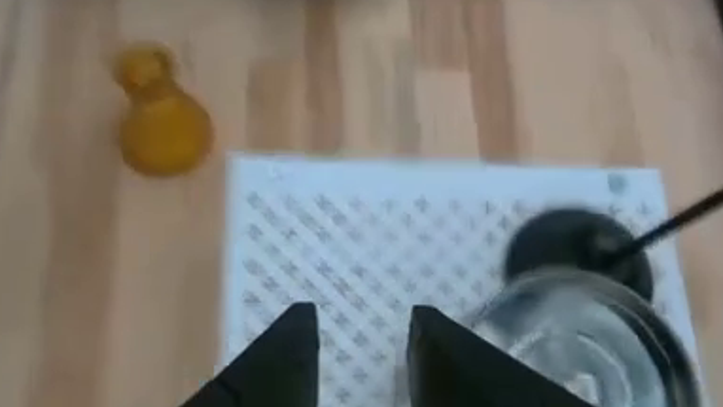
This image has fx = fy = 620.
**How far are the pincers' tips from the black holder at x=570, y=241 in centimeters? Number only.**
20

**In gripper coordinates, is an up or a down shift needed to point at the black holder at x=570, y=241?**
down

